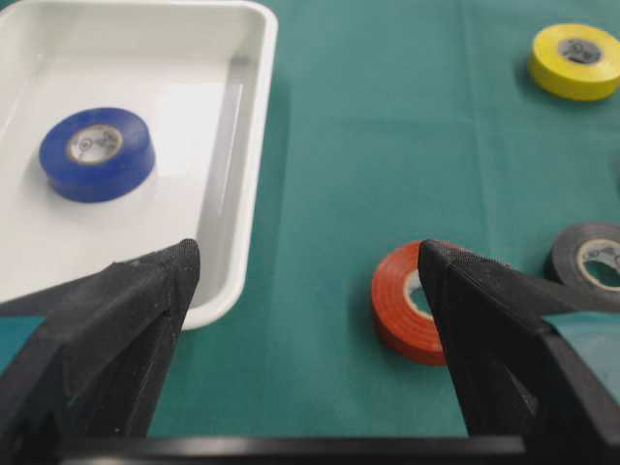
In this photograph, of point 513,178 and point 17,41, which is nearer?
point 513,178

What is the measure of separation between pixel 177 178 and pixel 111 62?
147mm

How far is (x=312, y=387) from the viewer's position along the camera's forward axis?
13.44 inches

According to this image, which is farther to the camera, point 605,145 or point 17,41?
point 17,41

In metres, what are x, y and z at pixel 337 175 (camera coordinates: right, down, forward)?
(0.026, -0.037, 0.437)

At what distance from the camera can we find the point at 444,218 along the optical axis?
413mm

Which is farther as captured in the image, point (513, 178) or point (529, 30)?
point (529, 30)

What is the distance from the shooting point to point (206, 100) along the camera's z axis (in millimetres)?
485

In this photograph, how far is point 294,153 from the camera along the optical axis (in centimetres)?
45.0

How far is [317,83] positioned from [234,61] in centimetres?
7.3

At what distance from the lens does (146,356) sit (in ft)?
0.444

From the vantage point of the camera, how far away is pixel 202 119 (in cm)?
47.1

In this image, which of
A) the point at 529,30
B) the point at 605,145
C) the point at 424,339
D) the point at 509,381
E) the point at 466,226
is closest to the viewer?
the point at 509,381

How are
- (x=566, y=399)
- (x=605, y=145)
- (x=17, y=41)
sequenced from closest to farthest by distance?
1. (x=566, y=399)
2. (x=605, y=145)
3. (x=17, y=41)

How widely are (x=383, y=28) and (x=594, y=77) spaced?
0.179 m

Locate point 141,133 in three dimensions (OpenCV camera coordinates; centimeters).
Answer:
(-11.2, -6.6, 43.2)

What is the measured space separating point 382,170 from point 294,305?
0.127 metres

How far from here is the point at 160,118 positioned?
0.472 m

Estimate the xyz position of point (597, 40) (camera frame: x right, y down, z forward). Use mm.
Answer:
(242, -153, 499)

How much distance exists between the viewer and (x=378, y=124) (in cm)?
46.8

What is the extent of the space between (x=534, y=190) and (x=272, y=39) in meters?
0.222

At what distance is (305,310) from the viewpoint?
1.216 ft
